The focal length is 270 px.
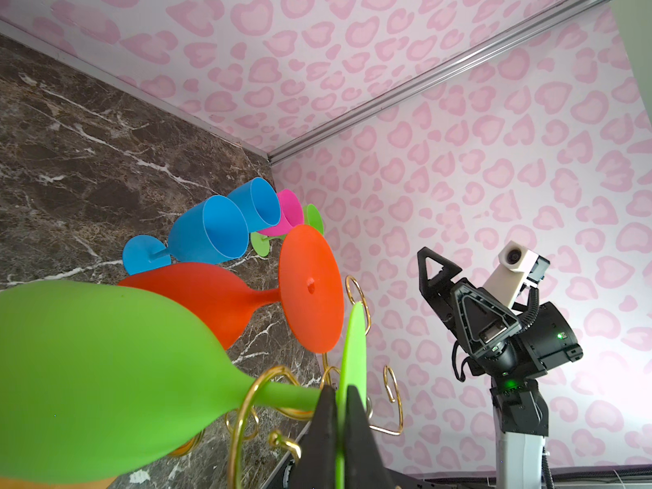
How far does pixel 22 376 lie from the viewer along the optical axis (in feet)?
0.305

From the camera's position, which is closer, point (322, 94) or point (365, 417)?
point (365, 417)

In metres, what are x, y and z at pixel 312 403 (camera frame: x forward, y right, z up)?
(0.104, -0.005, -0.056)

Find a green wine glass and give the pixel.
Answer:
(83, 371)

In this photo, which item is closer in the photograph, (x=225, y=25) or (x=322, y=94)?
(x=225, y=25)

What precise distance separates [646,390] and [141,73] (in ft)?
4.049

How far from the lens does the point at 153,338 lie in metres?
0.114

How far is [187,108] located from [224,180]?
0.531 ft

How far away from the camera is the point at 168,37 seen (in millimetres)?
461

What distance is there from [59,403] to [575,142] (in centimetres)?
93.1

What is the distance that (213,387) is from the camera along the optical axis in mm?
116

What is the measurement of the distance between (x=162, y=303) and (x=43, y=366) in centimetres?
4.1

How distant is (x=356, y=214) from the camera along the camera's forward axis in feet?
2.809

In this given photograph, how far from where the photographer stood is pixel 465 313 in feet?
1.029

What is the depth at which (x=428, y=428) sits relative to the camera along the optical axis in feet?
2.570

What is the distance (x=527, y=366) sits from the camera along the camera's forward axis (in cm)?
37.3

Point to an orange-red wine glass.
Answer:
(210, 296)

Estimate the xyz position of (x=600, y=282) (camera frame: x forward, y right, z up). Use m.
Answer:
(0.633, 0.665, -0.085)
